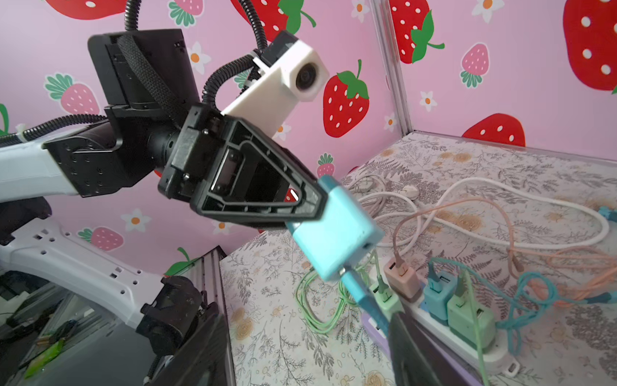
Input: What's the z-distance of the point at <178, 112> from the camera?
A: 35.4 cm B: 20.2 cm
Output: B
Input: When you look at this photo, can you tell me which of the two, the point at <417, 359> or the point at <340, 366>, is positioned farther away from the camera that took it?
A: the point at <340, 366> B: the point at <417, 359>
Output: A
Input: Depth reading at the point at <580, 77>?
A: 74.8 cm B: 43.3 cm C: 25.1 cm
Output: B
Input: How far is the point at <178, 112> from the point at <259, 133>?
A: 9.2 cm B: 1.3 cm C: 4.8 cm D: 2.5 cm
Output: A
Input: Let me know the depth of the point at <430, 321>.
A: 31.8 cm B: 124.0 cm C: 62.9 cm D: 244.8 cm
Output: A
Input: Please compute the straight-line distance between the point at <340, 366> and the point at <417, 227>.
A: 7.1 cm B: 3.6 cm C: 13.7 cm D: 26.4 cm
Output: D
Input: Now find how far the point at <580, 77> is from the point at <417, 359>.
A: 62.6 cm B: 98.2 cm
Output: A
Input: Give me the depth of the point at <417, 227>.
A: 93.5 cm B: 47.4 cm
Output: B
